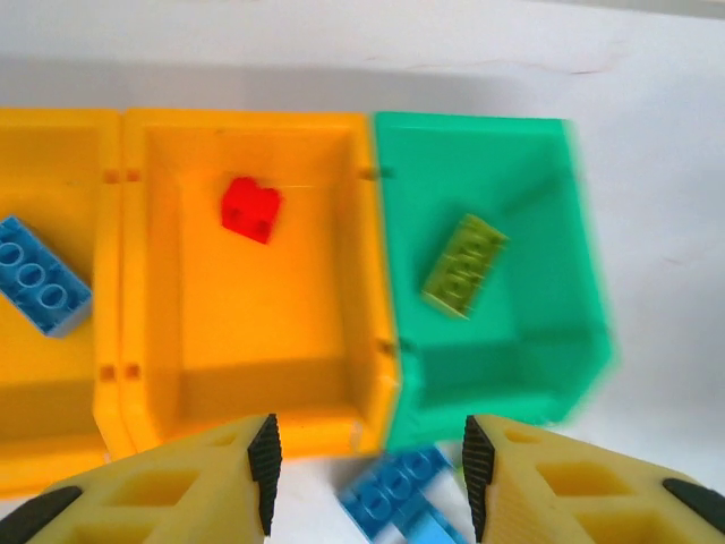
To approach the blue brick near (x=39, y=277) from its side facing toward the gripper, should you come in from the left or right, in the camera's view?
Right.
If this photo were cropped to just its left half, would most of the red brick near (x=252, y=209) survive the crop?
Yes.
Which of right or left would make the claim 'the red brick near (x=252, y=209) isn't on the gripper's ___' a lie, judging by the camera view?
Left.
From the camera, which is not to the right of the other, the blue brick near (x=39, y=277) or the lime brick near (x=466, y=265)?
The blue brick.
